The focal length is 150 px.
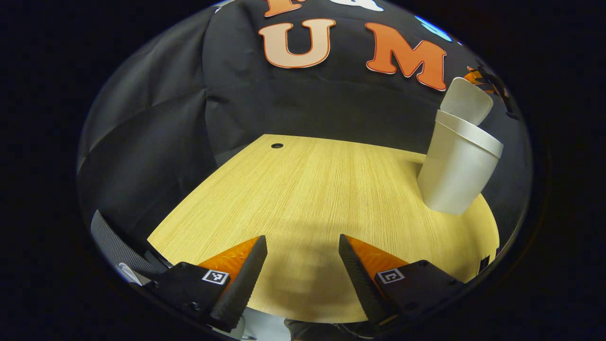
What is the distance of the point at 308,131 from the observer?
64.4 cm

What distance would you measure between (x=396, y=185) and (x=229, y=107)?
0.762 meters

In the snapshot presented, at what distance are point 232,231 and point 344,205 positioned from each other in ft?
0.796

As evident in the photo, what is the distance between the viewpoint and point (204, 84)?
47.4cm

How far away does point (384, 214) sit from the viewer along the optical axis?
289mm

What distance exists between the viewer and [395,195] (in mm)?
341

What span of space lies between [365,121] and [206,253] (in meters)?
0.689

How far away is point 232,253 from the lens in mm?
103

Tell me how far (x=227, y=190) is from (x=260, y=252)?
282 millimetres

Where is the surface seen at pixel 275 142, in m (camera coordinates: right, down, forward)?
(-0.117, -0.149, 0.622)

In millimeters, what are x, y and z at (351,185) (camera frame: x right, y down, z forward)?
(125, 37, 378)

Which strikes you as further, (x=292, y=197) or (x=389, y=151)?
(x=389, y=151)

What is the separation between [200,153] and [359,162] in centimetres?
66.0

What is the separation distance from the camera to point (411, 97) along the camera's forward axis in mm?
408

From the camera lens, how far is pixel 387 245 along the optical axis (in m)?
0.218

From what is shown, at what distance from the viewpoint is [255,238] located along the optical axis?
0.137 meters

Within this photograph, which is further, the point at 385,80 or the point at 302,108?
the point at 302,108

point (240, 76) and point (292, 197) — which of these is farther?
point (240, 76)

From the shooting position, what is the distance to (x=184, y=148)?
1.559ft

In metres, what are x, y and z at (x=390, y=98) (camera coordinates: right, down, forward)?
(0.340, -0.329, 0.446)

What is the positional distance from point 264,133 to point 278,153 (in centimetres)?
21.8
